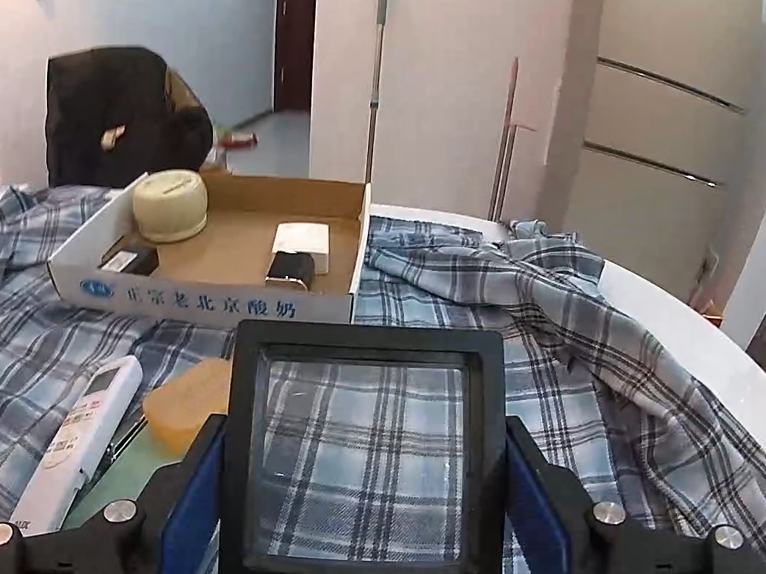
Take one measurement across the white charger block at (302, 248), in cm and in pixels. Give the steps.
Real span: about 4.5 cm
Opposite edges: (272, 248), (328, 248)
Span in pixels = 328 - 272 = 56 px
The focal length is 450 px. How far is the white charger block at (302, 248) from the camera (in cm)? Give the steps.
Depth = focal length * real span / span in pixels = 450 * 4.5 / 56 = 36.2 cm
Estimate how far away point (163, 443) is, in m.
0.21
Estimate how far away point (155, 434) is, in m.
0.21
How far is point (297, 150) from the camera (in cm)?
318.7
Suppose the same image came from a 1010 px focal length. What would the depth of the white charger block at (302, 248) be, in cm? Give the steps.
Depth = focal length * real span / span in pixels = 1010 * 4.5 / 56 = 81.2 cm
